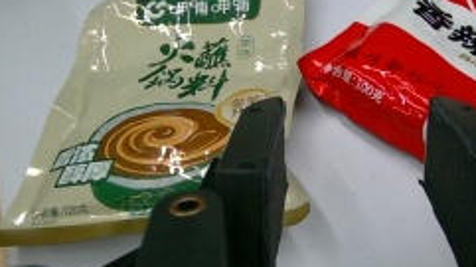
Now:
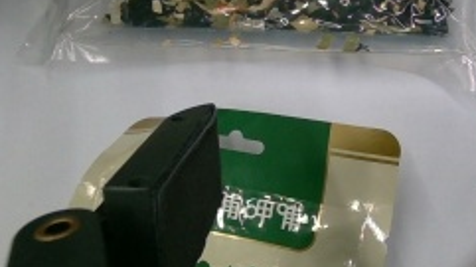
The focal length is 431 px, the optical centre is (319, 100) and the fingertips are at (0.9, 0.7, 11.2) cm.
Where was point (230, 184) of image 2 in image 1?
out of view
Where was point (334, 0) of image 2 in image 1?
out of view
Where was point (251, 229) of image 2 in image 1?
[218, 17]
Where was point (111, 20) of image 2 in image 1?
out of view
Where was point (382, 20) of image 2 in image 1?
out of view
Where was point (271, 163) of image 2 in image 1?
out of view
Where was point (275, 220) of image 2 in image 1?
[232, 9]
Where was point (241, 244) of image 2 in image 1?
[212, 26]
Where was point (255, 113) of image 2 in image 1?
out of view
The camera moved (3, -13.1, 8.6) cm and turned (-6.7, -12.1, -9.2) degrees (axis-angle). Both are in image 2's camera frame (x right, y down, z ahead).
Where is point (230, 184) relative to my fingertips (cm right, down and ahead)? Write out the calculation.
Same point in image 1: out of view, so can't triangulate
Estimated depth ≈ 16.8 cm
Right of the camera = (x − centre x) × depth ÷ focal length = (230 − 319) × 16.8 ÷ 431 = -3.5 cm
Down from the camera = (y − centre y) × depth ÷ focal length = (184 − 100) × 16.8 ÷ 431 = 3.3 cm
Offset = (right, down, depth) − fingertips = (-3.5, 3.3, 16.8) − (0.9, 0.7, 11.2) = (-4.4, 2.6, 5.6) cm
If I closed now, would that point be between the fingertips? no
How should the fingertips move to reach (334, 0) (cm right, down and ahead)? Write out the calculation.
Same point in image 1: out of view, so can't triangulate
Estimated depth ≈ 21.6 cm
Right of the camera = (x − centre x) × depth ÷ focal length = (334 − 319) × 21.6 ÷ 431 = 0.8 cm
Down from the camera = (y − centre y) × depth ÷ focal length = (0 − 100) × 21.6 ÷ 431 = -5.0 cm
Offset = (right, down, depth) − fingertips = (0.8, -5.0, 21.6) − (0.9, 0.7, 11.2) = (-0.1, -5.7, 10.4) cm
If I closed now, would that point be between the fingertips? no
